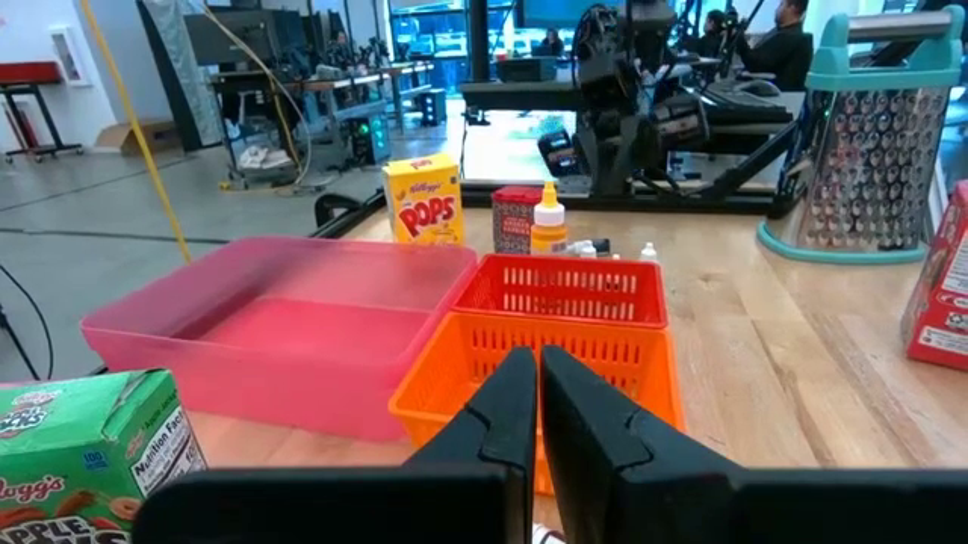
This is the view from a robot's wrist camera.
Q: distance left right from fingers to the pink tray located at [288, 325] (cm)? No need to be exact.
A: left by 20 centimetres
Q: Which way should I jog the tool to line it up with the orange basket located at [626, 352], left or right?
A: right
Q: How far ahead of the fingertips is the orange basket located at [626, 352], measured along the gripper's pointing direction (cm)? No need to be exact.
A: ~19 centimetres
Q: How far away does the pink tray located at [288, 325] sit from the point where this was shot (cm)? No need to be exact.
A: ~46 centimetres
